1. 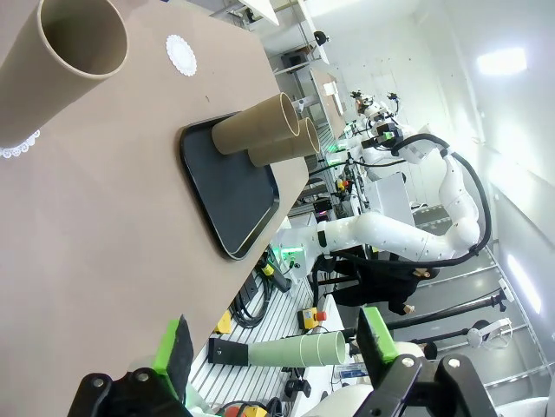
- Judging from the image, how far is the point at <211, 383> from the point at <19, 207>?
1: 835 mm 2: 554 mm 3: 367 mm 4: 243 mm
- 2
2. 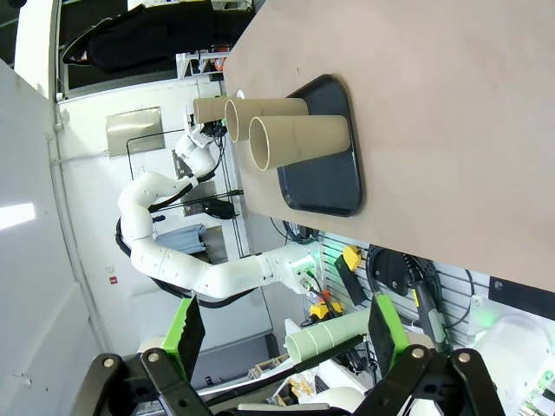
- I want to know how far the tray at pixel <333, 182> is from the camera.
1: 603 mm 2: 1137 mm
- 1
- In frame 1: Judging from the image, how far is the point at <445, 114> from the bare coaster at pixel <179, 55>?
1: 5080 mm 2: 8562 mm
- 1
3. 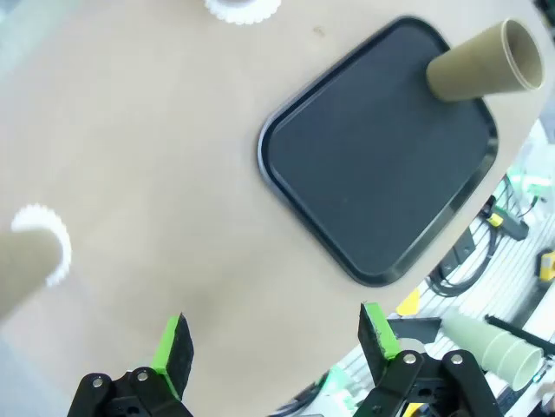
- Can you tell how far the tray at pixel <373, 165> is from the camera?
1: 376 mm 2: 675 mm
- 1
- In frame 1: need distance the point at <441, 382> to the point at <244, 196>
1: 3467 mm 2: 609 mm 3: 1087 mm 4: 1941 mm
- 2
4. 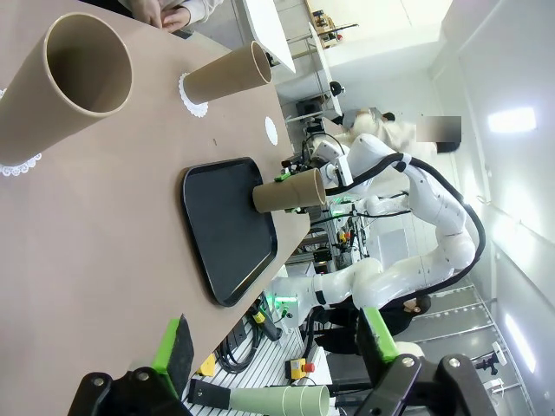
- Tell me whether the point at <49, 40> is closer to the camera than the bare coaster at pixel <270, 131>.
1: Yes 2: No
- 1
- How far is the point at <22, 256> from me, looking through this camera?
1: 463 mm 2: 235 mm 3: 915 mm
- 2
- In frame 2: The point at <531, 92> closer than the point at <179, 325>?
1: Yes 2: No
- 2
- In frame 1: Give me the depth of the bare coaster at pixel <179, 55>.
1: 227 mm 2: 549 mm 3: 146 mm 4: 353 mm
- 2
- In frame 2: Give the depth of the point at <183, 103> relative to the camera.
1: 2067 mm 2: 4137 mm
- 2
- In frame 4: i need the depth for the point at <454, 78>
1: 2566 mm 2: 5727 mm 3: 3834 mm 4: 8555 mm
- 3
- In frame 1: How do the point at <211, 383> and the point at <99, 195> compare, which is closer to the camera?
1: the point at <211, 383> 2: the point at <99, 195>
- 2
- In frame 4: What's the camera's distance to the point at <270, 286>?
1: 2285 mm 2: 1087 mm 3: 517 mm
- 2
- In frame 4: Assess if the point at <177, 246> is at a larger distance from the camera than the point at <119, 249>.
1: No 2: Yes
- 2
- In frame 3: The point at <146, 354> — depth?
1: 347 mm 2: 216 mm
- 1
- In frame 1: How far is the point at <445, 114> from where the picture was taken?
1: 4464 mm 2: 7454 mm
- 1
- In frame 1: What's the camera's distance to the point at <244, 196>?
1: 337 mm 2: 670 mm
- 2
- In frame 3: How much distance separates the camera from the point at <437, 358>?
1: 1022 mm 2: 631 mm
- 2
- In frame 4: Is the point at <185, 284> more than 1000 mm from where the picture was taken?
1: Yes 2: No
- 2
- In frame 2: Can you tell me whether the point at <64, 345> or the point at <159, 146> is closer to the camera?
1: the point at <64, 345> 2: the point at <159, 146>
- 1
